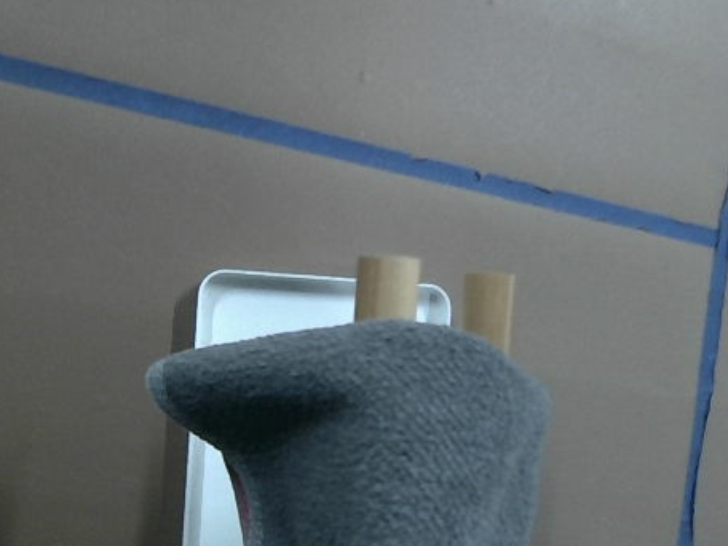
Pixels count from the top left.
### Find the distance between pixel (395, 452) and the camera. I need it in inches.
Estimated at 5.3 in.

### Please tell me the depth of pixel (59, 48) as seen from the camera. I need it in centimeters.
It's 28.8 cm away.

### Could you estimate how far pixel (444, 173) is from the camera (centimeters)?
Around 33.2 cm.

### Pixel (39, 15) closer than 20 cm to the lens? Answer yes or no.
No.

